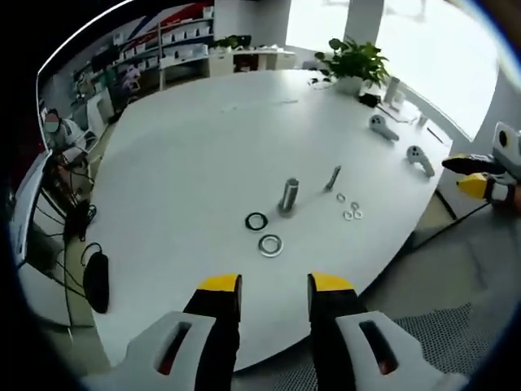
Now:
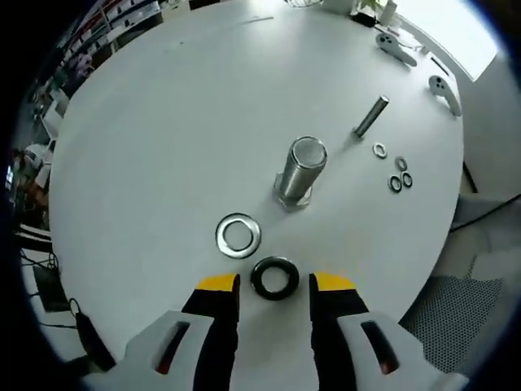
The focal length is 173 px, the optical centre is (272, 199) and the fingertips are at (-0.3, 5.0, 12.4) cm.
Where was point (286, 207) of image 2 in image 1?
[282, 214]
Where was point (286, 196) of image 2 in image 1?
[283, 208]
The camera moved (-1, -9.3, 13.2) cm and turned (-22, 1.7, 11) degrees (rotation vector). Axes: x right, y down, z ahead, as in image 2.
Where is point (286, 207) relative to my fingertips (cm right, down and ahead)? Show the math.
Match in image 1: (282, 214)
Lens distortion: small
With the camera's turn undone = (282, 214) rotated by (22, -1.7, -11) degrees = (273, 145)
Parallax in y = 145 − 207 = -62 px
Pixels from centre = 145 − 199 = -54 px
Depth = (focal length × move down − pixels from centre × move ahead) ÷ parallax = (173 × (-9.3) − (-54) × 13.2) ÷ (-62) = (-1608.9 − (-712.8)) ÷ (-62) = -896.1 ÷ (-62) = 14.5 cm
Right of the camera = (x − centre x) × depth ÷ focal length = (286 − 272) × 14.5 ÷ 173 = 1.2 cm
Down from the camera = (y − centre y) × depth ÷ focal length = (207 − 199) × 14.5 ÷ 173 = 0.7 cm
From the fingertips = (right, down, depth) − fingertips = (1.2, 0.7, 14.5) − (-0.3, 5.0, 12.4) = (1.5, -4.3, 2.1) cm
If I closed now, would that point be between the fingertips? no
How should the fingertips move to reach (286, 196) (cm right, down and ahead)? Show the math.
Match in image 1: (283, 208)
Lens distortion: small
With the camera's turn undone = (283, 208) rotated by (22, -1.7, -11) degrees = (273, 138)
Parallax in y = 138 − 196 = -58 px
Pixels from centre = 138 − 199 = -61 px
Depth = (focal length × move down − pixels from centre × move ahead) ÷ parallax = (173 × (-9.3) − (-61) × 13.2) ÷ (-58) = (-1608.9 − (-805.2)) ÷ (-58) = -803.7 ÷ (-58) = 13.9 cm
Right of the camera = (x − centre x) × depth ÷ focal length = (286 − 272) × 13.9 ÷ 173 = 1.1 cm
Down from the camera = (y − centre y) × depth ÷ focal length = (196 − 199) × 13.9 ÷ 173 = -0.2 cm
From the fingertips = (right, down, depth) − fingertips = (1.1, -0.2, 13.9) − (-0.3, 5.0, 12.4) = (1.4, -5.2, 1.5) cm
If I closed now, would that point be between the fingertips? no
